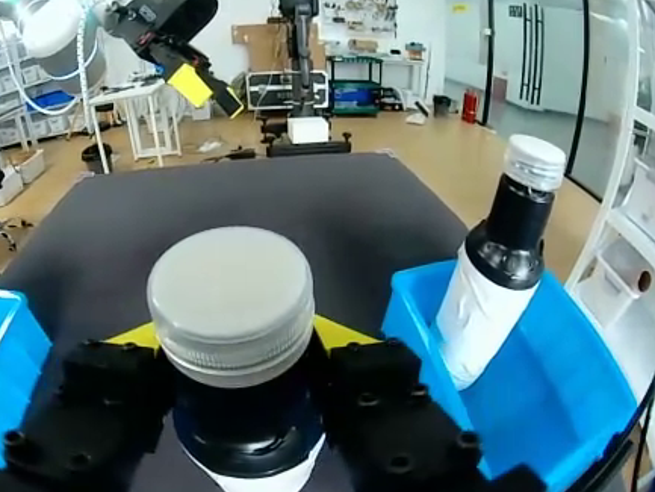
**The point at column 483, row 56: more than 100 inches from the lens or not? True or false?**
true

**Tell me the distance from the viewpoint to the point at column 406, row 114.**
Around 381 centimetres.

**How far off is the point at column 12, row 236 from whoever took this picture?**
The point at column 12, row 236 sits about 133 centimetres away.

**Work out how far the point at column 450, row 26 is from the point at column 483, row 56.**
Close to 83 centimetres.

